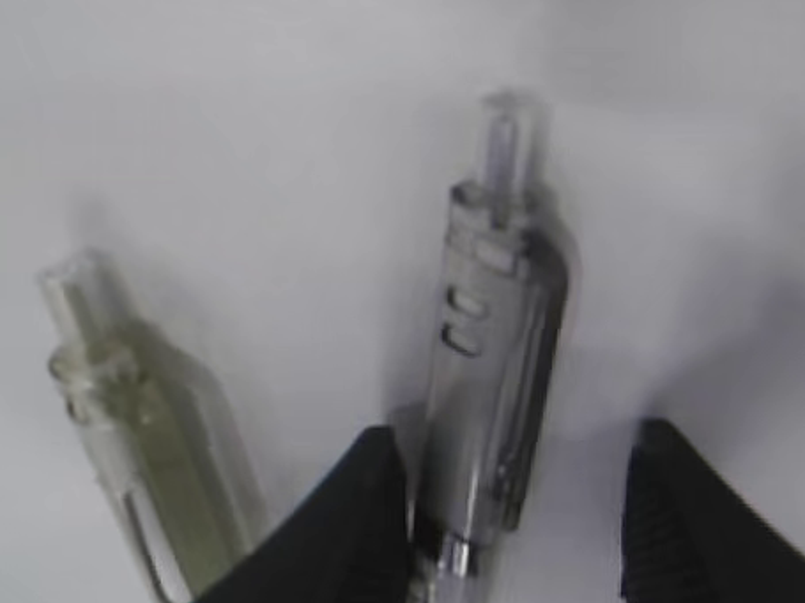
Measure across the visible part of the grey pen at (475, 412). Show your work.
Real size ~ 1.5 cm
Edges: (427, 405), (541, 422)
Size in pixels = sqrt((541 - 427)**2 + (422 - 405)**2) = 115 px
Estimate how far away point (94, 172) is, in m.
0.113
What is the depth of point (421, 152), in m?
0.107
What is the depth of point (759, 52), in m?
0.098
